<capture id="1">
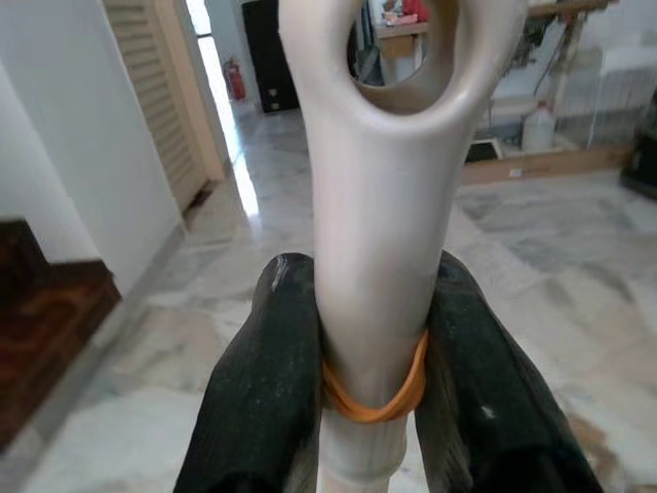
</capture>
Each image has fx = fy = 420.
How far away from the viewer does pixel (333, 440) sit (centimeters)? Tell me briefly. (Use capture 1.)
Its depth is about 9cm.
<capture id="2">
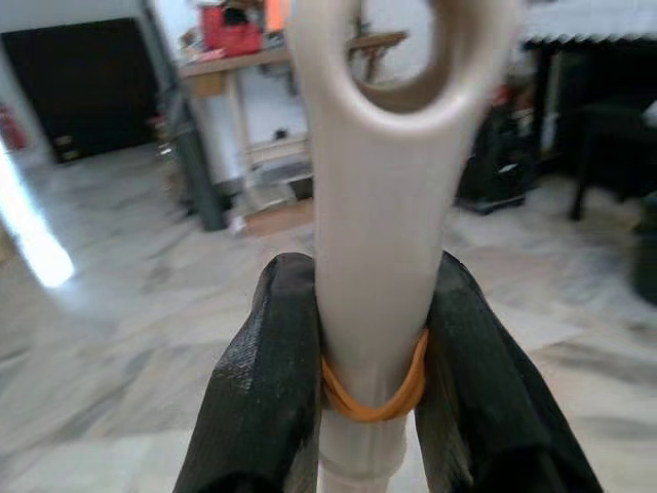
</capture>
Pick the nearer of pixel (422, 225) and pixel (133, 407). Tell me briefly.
It looks like pixel (422, 225) is nearer.
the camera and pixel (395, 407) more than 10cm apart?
No
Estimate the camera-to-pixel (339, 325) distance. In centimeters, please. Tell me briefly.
7cm, roughly.
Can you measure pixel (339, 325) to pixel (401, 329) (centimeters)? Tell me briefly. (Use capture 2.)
It's about 1cm.
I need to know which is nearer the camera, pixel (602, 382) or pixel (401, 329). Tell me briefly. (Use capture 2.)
Pixel (401, 329), by the look of it.
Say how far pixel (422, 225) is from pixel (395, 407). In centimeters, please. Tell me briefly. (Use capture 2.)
Around 3cm.
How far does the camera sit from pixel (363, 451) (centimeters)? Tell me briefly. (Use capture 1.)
9cm from the camera.
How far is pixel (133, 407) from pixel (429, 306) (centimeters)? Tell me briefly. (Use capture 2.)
Around 116cm.
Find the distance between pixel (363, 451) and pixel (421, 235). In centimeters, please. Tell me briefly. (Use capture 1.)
~5cm
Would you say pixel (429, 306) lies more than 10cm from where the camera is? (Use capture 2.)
No
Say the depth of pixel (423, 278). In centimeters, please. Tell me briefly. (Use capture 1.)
It's about 7cm away.
